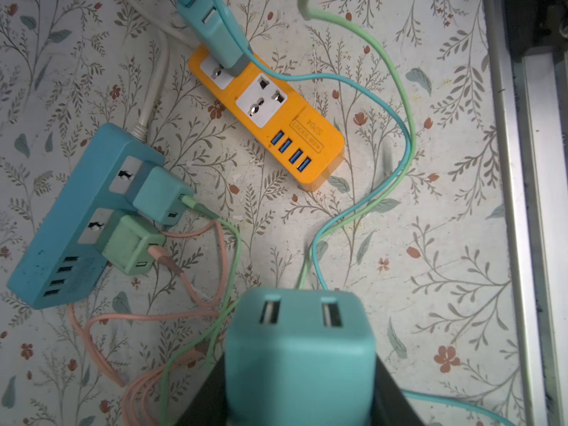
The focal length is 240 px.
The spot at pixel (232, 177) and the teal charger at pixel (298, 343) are 18.9 cm apart.
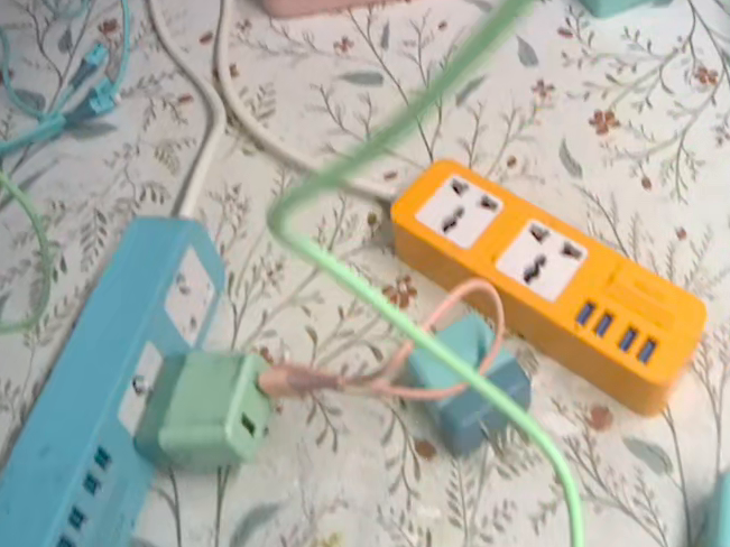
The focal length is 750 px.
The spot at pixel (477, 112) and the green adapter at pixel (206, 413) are 23.4 cm apart.
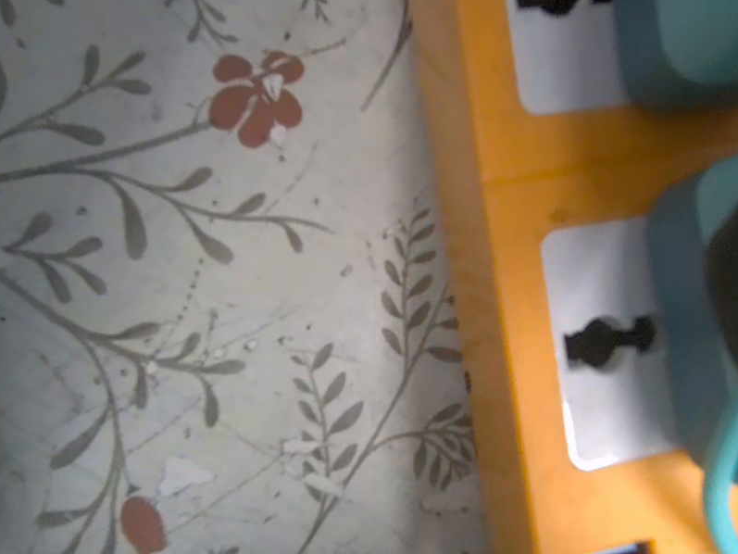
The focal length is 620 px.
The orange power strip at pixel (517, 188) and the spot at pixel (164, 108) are 7.2 cm apart.
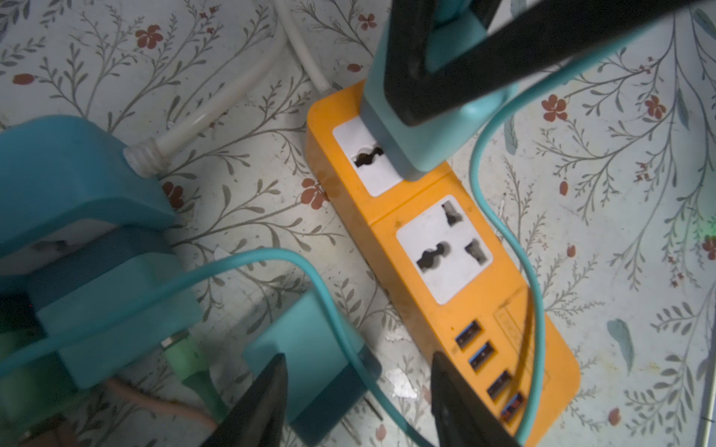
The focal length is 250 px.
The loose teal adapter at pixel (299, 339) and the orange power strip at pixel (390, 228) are 5.6 cm apart.
